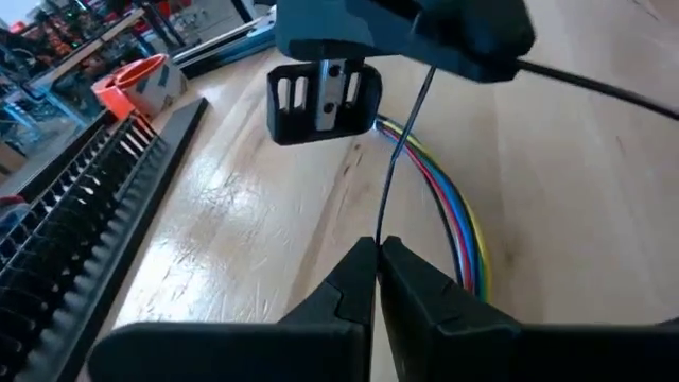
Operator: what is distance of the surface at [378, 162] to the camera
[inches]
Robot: Approximately 8.3 in.
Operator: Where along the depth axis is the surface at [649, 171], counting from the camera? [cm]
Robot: Approximately 13.5 cm.
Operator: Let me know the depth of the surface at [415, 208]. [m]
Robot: Approximately 0.174 m.
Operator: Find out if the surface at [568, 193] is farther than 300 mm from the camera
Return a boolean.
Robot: False
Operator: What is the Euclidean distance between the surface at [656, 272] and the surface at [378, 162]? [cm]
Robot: Approximately 13.6 cm.
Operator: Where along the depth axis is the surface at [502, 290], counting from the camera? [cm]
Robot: Approximately 13.0 cm.
